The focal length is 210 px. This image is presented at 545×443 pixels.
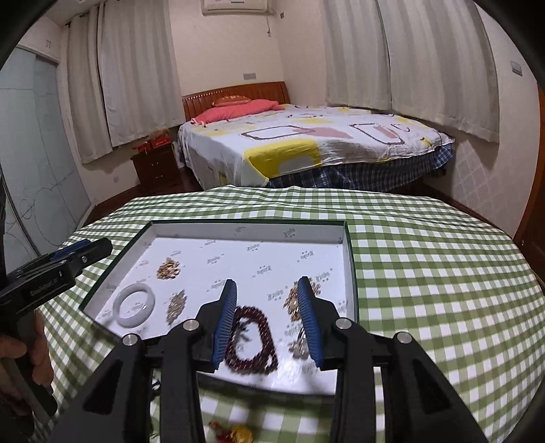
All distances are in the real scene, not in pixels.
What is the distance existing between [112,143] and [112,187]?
0.585m

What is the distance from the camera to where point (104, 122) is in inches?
59.49

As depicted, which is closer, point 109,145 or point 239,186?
point 239,186

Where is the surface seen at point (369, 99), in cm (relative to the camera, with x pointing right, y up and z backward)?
(86.3, 111.3, -130.8)

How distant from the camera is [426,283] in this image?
7.78 inches

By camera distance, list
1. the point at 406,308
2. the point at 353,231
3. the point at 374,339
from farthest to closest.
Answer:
the point at 353,231 > the point at 406,308 > the point at 374,339

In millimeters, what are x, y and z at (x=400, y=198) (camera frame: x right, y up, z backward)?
(303, 79, -394)

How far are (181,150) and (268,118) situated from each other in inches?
56.11

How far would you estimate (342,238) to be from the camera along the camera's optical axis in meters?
0.272

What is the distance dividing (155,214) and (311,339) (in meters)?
0.456

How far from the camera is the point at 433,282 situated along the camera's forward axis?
195mm

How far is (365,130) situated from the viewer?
0.748 meters

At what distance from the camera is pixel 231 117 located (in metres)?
1.766

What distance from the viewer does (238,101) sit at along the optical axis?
1882mm

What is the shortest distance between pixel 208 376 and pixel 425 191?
1709 millimetres

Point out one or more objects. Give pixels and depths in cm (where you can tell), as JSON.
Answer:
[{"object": "silver ring", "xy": [300, 344]}, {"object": "green checked cloth", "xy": [425, 272], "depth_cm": 21.0}, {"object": "pale bangle", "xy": [133, 305]}, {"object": "dark red bead bracelet", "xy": [252, 340]}, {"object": "gold brooch", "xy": [168, 269], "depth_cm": 28.1}, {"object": "white-lined tray", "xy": [252, 230], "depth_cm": 30.2}]

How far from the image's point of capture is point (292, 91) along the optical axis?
2.292 meters

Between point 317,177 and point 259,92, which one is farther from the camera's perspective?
point 259,92
